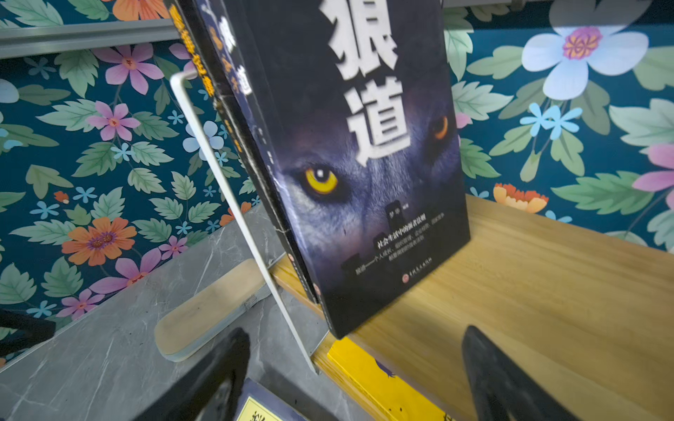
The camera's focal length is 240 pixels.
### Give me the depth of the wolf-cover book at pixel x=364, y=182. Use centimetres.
Approximately 15.9 centimetres.

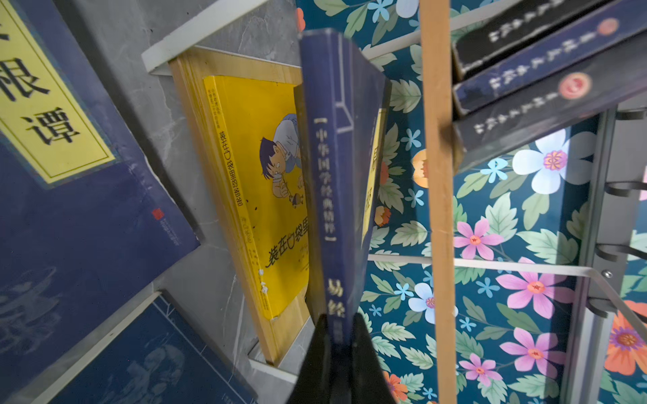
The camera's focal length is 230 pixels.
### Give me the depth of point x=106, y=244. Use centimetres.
Approximately 14.0 centimetres.

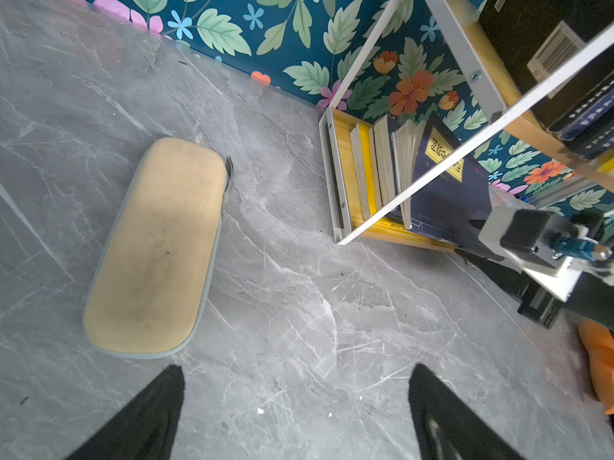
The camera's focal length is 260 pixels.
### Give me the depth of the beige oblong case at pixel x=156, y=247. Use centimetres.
Approximately 18.7 centimetres.

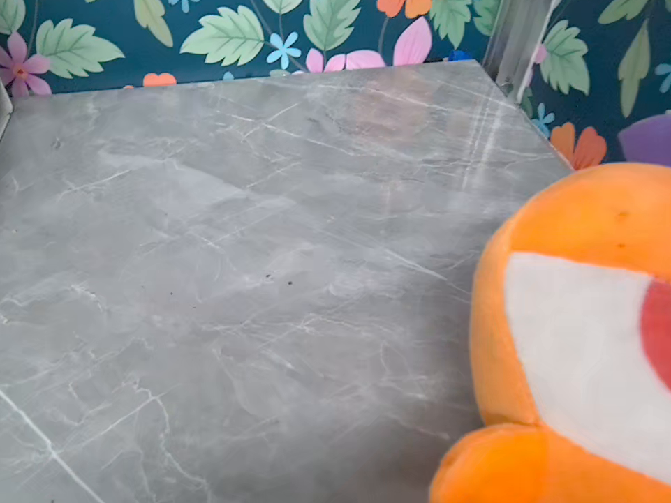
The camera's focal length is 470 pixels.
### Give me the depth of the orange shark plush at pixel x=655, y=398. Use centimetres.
Approximately 14.5 centimetres.

